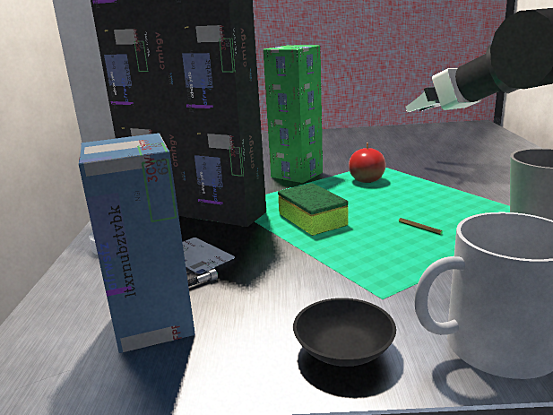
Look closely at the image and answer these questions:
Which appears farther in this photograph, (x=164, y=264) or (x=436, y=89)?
(x=436, y=89)

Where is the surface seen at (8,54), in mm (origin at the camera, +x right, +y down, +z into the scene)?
(-486, -278, 900)

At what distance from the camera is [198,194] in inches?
27.35

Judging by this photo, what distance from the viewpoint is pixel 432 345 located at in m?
0.43

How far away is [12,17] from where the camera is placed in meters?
0.92

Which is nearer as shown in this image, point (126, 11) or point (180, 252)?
point (180, 252)

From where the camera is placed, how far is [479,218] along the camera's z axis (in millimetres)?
423

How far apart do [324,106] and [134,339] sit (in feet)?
2.77

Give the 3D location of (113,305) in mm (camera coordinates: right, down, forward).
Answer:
(-139, 83, 420)

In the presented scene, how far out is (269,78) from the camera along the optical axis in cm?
80.1

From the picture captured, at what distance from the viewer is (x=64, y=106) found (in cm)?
112.7

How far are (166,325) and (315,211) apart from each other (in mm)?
256

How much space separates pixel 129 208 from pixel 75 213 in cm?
83.4

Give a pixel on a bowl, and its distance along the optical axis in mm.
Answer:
[344,331], 445 mm

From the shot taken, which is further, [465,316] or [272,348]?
[272,348]

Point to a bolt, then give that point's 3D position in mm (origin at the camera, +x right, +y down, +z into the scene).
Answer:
(203,277), at (-79, 76, 539)

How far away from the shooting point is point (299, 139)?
0.81 meters

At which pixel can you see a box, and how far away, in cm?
(138, 238), 40.8 cm

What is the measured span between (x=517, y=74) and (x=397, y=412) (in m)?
0.53

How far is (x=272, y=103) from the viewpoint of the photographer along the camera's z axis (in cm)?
81.4
